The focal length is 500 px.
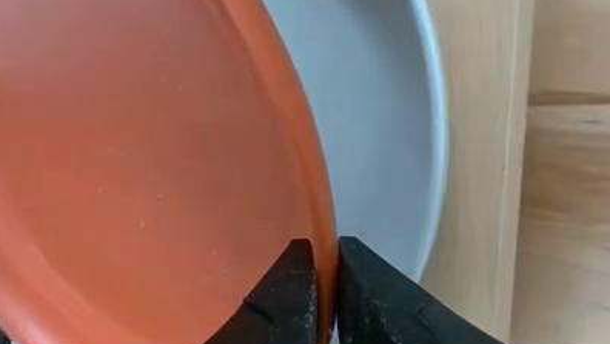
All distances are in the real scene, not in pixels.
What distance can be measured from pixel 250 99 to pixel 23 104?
85 mm

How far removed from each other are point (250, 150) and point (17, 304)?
114 mm

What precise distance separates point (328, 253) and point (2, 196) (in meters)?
0.131

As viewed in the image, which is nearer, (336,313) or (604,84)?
(336,313)

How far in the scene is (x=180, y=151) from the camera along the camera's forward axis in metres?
0.131

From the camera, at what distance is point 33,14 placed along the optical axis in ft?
0.444

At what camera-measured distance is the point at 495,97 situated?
0.139 metres

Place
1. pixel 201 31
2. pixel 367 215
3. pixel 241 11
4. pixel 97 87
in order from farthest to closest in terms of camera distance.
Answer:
pixel 367 215
pixel 97 87
pixel 201 31
pixel 241 11

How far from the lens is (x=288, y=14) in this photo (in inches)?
6.75

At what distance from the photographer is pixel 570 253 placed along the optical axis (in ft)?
0.560

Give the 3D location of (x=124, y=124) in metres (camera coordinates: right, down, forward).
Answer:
(-0.051, -0.013, 0.137)

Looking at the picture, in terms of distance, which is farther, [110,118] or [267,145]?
[110,118]

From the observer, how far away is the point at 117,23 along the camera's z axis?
0.407 feet

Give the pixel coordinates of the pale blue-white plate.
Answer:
[399,97]

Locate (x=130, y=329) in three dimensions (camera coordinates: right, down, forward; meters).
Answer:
(-0.058, 0.052, 0.163)

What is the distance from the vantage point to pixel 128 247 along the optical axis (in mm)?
153

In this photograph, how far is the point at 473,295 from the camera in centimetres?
14.8
